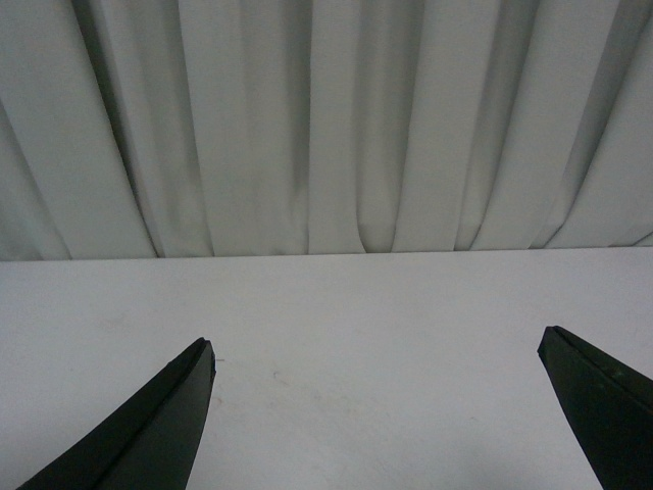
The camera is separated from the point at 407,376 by 431 mm.
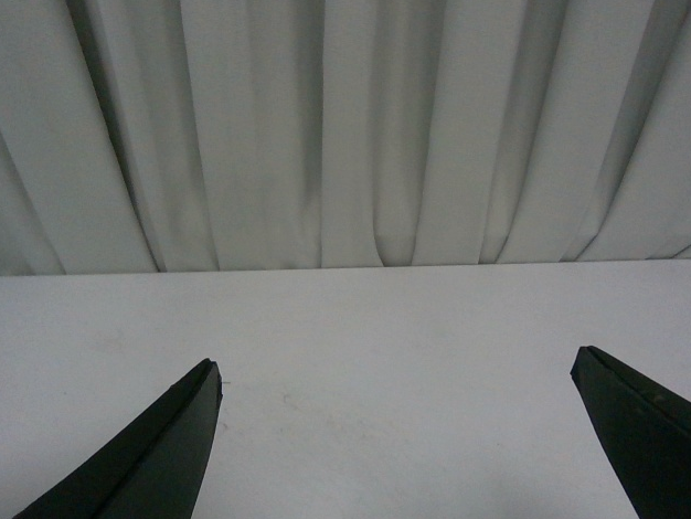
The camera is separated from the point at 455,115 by 484 mm.
